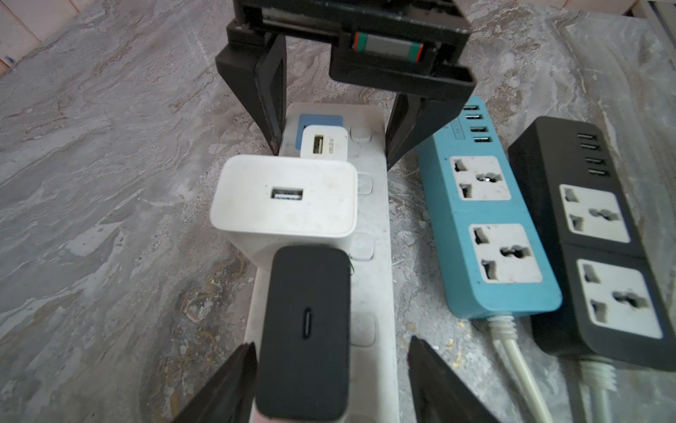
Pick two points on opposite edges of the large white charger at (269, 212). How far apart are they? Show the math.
Actual span ≈ 5.3 cm
Endpoints: (211, 209), (356, 217)
Span in the image = √((356 - 211)² + (217 - 209)²) = 145 px
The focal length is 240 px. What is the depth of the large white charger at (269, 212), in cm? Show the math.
Distance from the camera = focal length · actual span / span in the image = 240 · 5.3 / 145 = 8.8 cm
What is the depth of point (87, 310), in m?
0.155
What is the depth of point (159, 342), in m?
0.147
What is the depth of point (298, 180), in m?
0.089
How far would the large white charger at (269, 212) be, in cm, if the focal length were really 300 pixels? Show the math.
Distance from the camera = focal length · actual span / span in the image = 300 · 5.3 / 145 = 11.0 cm
